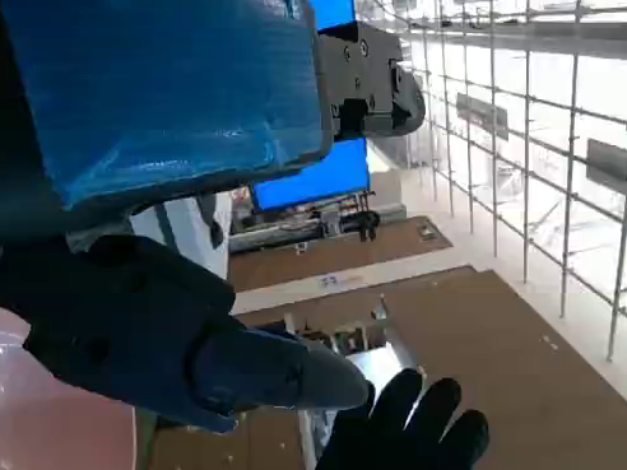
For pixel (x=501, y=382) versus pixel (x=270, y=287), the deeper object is pixel (x=270, y=287).
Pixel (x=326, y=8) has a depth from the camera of 1.21 metres.
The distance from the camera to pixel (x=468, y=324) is 3.45 metres.
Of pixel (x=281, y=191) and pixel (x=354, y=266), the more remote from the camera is pixel (x=354, y=266).
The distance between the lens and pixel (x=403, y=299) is 3.81 metres.
